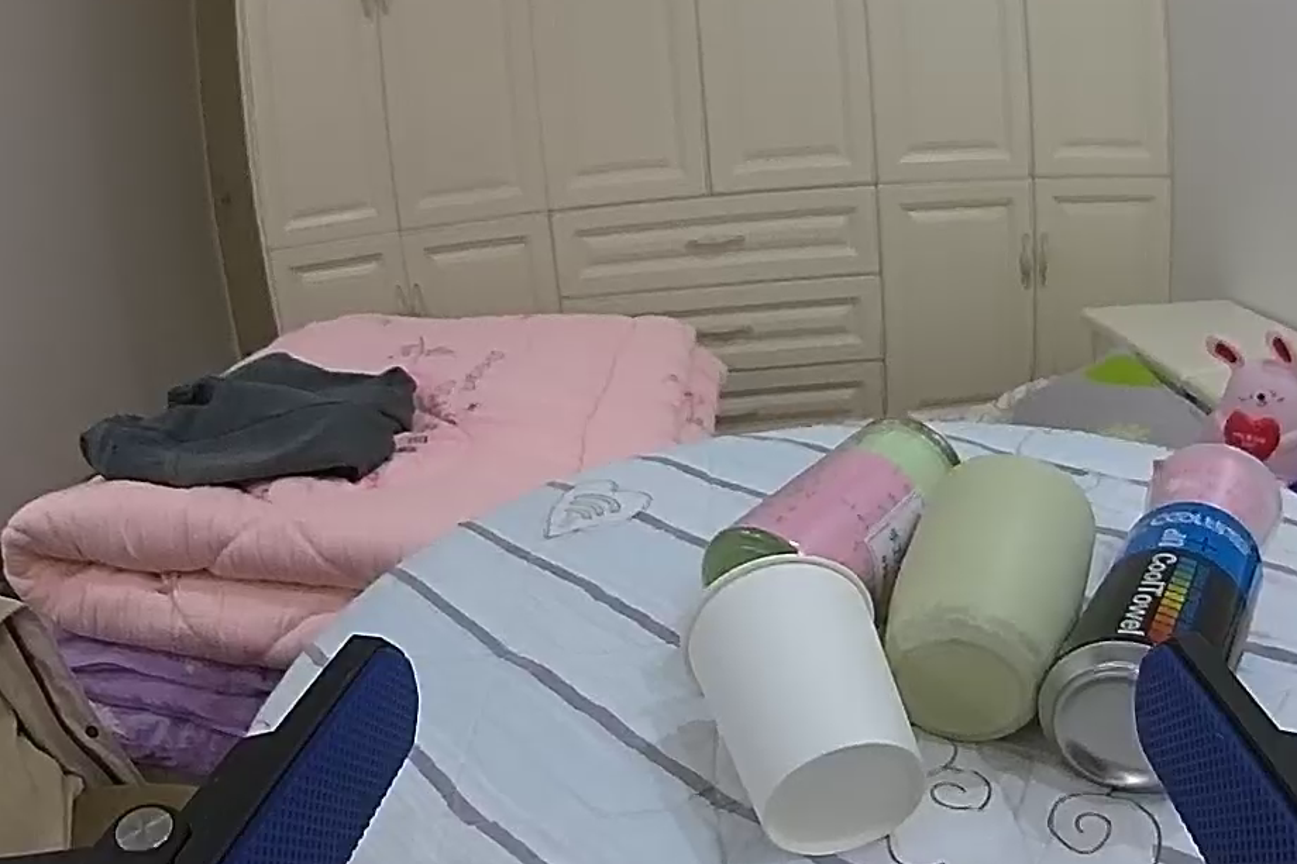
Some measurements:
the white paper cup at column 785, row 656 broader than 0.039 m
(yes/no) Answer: yes
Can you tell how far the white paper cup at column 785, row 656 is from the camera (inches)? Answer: I'd estimate 10.4 in.
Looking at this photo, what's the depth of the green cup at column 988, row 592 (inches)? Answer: I'd estimate 11.3 in.
